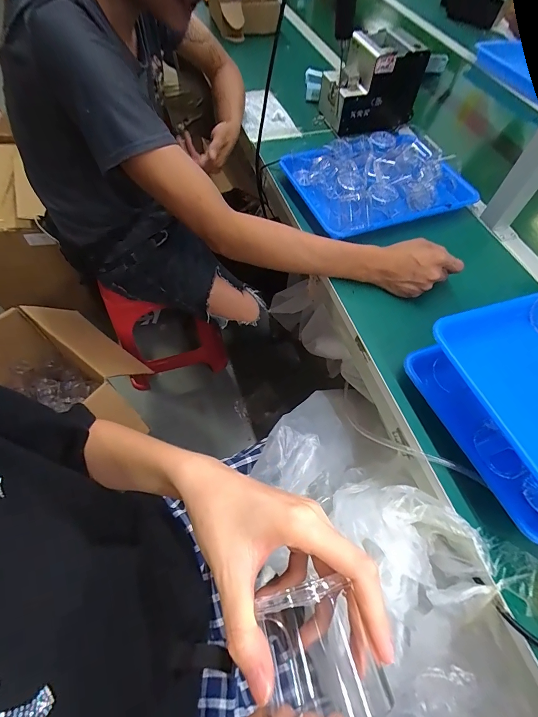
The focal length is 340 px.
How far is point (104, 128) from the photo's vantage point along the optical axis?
52.1 centimetres

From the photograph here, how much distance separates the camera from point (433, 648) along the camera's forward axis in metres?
0.45

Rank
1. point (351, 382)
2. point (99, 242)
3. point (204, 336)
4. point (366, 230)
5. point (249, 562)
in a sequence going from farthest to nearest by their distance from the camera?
point (204, 336)
point (99, 242)
point (351, 382)
point (366, 230)
point (249, 562)

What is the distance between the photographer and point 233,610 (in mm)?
174

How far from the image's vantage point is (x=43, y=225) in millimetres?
875

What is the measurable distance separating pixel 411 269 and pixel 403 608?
0.43 meters

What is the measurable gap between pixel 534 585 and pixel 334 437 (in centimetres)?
29.7

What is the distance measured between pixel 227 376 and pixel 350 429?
756mm

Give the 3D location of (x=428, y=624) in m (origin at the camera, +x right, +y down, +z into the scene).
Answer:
(0.211, 0.352, 0.450)

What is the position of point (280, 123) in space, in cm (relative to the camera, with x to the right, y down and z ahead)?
(2.6, -55.7, 80.9)

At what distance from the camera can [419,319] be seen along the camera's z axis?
541mm

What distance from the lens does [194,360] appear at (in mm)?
1196

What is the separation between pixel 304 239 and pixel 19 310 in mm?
745

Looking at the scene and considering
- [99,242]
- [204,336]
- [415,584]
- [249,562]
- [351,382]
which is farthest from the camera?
[204,336]

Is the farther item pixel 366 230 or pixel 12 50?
pixel 366 230

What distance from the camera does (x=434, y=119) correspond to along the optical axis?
1508 mm

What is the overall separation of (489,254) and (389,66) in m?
0.45

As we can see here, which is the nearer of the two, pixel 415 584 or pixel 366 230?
pixel 415 584

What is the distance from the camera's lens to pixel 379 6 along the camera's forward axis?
47.10 inches

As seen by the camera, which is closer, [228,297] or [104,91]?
[104,91]

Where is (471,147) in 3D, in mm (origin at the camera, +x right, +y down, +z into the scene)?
(872, -907, 1468)

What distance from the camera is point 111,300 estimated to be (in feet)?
2.92

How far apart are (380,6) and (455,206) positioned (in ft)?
3.60
